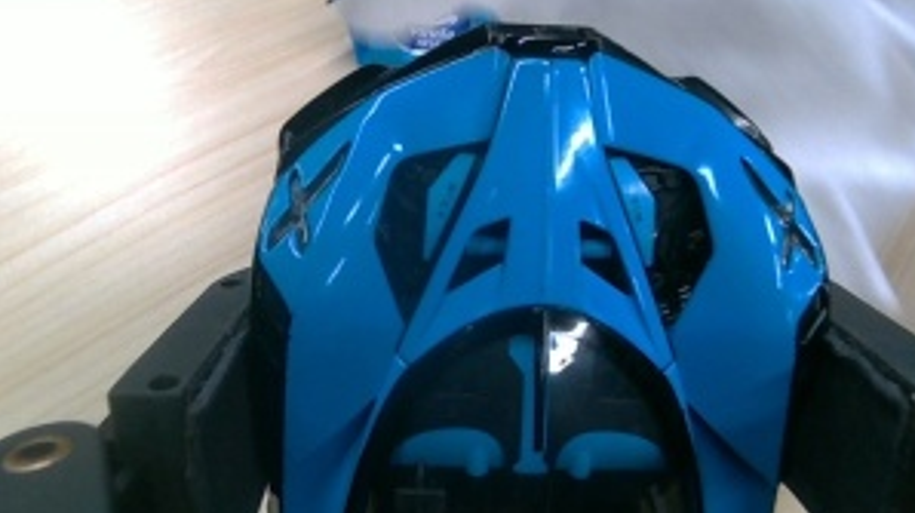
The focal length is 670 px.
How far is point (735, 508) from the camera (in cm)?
7.3
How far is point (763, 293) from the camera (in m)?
0.071
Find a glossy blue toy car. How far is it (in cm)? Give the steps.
Pixel: (538, 268)
Edge pixels: (253, 327), (812, 327)
Span in pixels = 812 - 253 = 559 px
Actual span ≈ 6.2 cm
Depth = focal length × actual span / span in pixels = 670 × 6.2 / 559 = 7.4 cm
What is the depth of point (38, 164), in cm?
25.1
